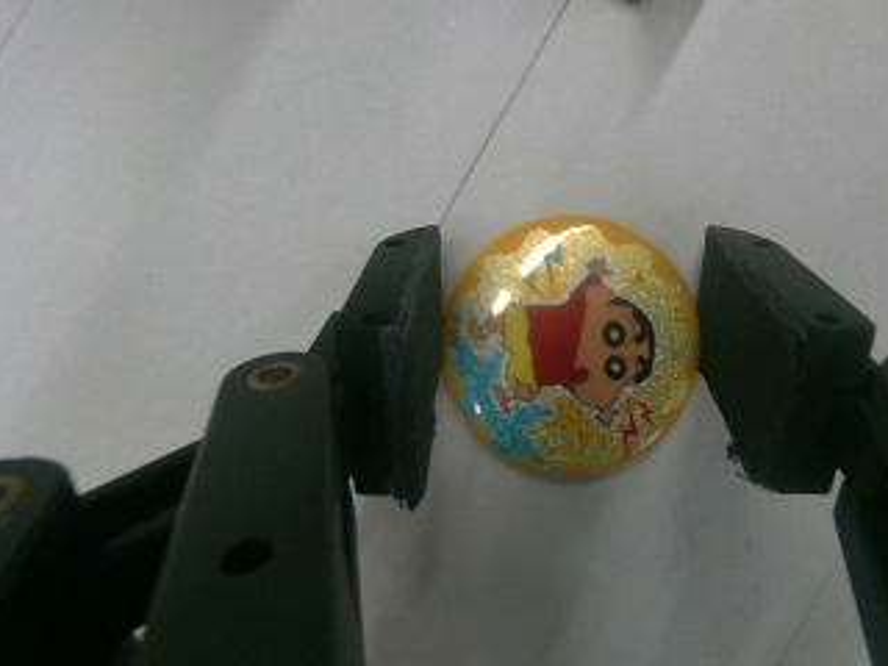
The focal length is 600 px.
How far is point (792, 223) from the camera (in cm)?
10.8
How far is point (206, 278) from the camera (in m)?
0.10
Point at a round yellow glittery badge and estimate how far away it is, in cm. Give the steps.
Location: (575, 345)
Edge pixels: (482, 434), (661, 255)
Span in the image = √((661 - 482)² + (434 - 255)²) = 253 px
Physical span ≈ 3.9 cm
Distance = focal length · physical span / span in the image = 600 · 3.9 / 253 = 9.2 cm
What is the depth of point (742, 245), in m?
0.09
